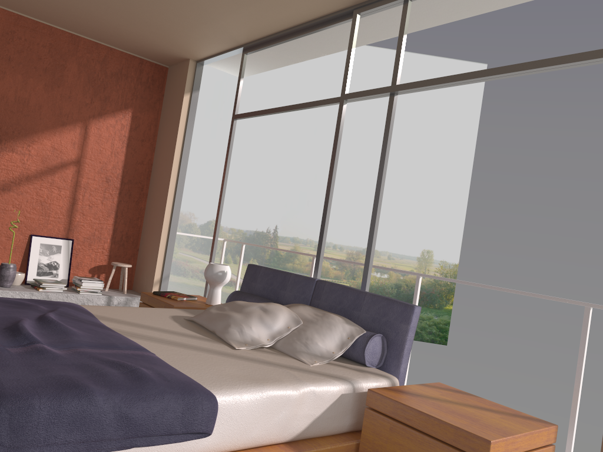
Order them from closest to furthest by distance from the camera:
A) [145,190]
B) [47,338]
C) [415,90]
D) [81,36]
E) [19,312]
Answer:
[47,338]
[19,312]
[415,90]
[81,36]
[145,190]

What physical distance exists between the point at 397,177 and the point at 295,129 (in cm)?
503

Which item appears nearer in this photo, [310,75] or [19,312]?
[19,312]

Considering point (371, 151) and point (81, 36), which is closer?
point (81, 36)

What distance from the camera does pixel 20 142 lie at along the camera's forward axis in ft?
18.6

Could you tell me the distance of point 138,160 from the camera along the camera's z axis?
6526mm

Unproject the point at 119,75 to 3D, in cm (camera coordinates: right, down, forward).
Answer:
(-220, -182, 630)

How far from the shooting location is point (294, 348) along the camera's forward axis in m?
2.84

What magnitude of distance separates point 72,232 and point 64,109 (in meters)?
1.42

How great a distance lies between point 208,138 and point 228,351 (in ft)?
70.1

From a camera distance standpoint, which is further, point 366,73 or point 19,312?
point 366,73

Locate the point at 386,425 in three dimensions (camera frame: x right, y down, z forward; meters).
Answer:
(0.37, 0.89, 2.31)

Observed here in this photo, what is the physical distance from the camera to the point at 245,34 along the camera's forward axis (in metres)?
5.21

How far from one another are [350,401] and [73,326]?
1422 millimetres

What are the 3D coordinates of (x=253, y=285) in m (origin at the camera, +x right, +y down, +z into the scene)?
(-0.37, 0.46, 4.03)

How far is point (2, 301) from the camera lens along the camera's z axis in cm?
298

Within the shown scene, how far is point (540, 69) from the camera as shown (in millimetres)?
2982

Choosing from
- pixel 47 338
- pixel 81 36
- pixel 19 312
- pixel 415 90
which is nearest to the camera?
pixel 47 338

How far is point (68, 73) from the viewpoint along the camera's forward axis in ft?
19.5

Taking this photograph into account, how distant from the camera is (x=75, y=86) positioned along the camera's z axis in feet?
19.7

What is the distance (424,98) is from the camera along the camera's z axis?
23.3 meters

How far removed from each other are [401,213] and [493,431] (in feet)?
70.5

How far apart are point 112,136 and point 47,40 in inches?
48.3
